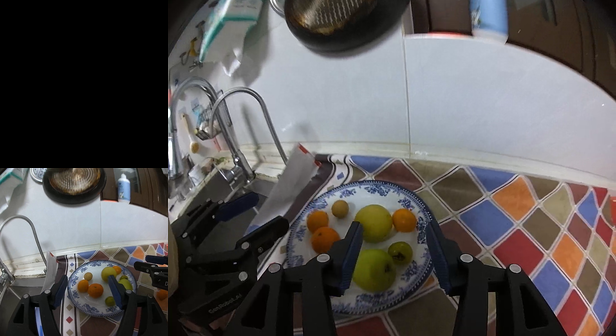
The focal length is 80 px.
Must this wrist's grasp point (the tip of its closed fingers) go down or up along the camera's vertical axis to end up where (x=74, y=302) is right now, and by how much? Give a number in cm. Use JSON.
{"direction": "down", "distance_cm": 9.0}

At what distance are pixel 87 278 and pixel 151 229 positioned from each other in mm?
460

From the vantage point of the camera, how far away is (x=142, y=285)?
0.20m

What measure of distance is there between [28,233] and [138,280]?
47.5 centimetres

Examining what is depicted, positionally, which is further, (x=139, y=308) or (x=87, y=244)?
(x=87, y=244)

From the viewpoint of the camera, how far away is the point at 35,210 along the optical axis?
23.7 centimetres

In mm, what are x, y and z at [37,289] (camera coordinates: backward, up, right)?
(-248, -144, -187)

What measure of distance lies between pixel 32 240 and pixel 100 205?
318 millimetres

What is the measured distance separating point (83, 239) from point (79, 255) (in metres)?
0.07

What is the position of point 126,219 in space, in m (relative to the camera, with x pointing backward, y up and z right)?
(-0.300, 0.150, 0.189)

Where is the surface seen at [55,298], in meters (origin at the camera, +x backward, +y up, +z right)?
(-0.068, -0.047, -0.030)

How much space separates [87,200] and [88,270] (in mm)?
258

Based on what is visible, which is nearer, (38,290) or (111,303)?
(111,303)

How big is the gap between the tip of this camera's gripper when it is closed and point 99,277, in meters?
0.15

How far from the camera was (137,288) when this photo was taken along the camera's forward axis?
19.2cm

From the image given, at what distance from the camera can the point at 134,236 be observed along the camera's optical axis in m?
0.35

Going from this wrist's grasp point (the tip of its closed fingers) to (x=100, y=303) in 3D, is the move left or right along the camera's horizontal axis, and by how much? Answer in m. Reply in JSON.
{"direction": "right", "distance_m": 0.036}

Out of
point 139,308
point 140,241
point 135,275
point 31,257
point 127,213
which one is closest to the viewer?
point 139,308

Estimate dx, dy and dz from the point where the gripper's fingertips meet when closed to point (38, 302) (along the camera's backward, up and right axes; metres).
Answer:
(0.069, -0.010, -0.054)

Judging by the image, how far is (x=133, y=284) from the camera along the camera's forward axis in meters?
0.20

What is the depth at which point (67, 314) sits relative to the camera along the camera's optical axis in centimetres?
15.7

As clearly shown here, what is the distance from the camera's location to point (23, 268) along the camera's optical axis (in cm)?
33.4

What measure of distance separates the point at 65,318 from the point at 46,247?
283 mm

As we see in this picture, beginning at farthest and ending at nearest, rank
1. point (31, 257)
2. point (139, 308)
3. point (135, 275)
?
point (31, 257) > point (135, 275) > point (139, 308)

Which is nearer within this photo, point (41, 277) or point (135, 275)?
point (135, 275)

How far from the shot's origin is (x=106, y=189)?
281mm

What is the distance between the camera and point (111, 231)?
0.33 meters
